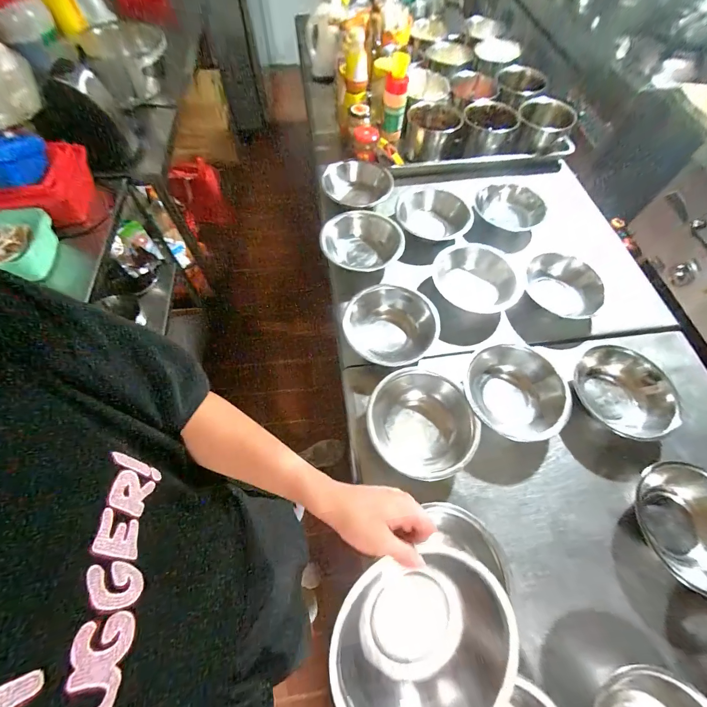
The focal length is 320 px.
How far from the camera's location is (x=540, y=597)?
500mm

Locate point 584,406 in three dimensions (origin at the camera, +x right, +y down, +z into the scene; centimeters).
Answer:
(46.6, 10.6, 64.5)

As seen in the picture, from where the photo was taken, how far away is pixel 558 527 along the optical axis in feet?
1.787

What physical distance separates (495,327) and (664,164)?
1.392m

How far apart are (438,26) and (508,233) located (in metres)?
0.864

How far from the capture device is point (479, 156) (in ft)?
2.951

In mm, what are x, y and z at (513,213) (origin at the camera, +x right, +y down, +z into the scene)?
(419, -367, 837)

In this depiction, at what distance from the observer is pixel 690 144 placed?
4.165 ft

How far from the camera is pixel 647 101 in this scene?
1.231 m

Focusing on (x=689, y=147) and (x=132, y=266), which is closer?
(x=132, y=266)

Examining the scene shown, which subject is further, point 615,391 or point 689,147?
point 689,147

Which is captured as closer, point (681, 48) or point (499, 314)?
point (499, 314)

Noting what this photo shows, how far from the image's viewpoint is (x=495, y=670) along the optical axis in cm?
33.5

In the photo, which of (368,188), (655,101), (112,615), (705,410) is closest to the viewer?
(112,615)

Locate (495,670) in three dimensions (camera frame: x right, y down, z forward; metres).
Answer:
(0.149, 0.332, 0.336)

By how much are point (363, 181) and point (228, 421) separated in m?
0.803

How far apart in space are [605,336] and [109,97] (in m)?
1.449

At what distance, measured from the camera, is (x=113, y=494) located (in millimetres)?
229

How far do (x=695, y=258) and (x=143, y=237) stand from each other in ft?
7.171

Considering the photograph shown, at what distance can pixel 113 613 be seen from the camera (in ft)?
0.697

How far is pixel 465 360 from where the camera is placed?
0.688 m

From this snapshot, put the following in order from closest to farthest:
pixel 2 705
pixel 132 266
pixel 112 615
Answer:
pixel 2 705, pixel 112 615, pixel 132 266

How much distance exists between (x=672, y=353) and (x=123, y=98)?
1569 mm
